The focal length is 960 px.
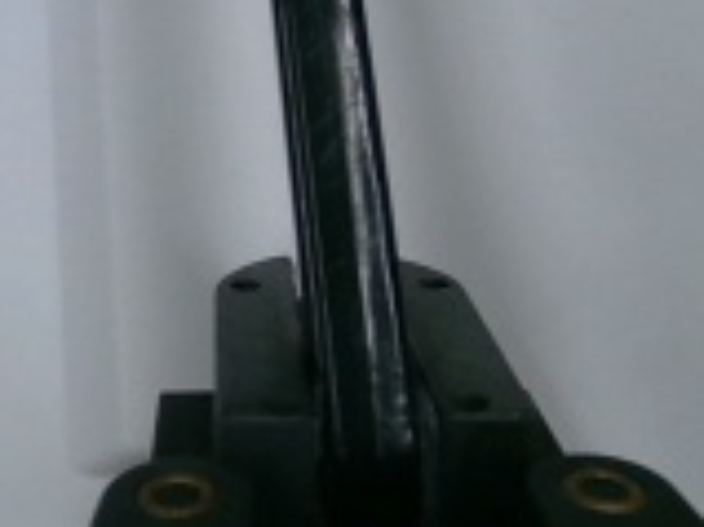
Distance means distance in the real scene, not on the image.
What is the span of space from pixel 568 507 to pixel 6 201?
11.4 cm

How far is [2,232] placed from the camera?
15.1 cm

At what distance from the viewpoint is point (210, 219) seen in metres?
0.142

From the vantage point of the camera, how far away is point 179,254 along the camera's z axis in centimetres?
14.0

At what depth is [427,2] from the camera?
16.0 cm

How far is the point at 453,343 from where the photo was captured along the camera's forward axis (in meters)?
0.088

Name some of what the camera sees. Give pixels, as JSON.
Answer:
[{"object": "black carrying handle", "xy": [334, 183]}]

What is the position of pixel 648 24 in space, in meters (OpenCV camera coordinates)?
(0.046, -0.037, 0.155)

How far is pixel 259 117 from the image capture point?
0.149m

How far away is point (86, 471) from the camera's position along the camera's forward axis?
0.435 ft

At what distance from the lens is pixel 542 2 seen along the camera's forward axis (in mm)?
159

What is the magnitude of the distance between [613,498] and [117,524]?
0.117 ft

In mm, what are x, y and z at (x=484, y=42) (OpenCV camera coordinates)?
(21, -35, 156)

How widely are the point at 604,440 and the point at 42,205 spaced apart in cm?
9.2
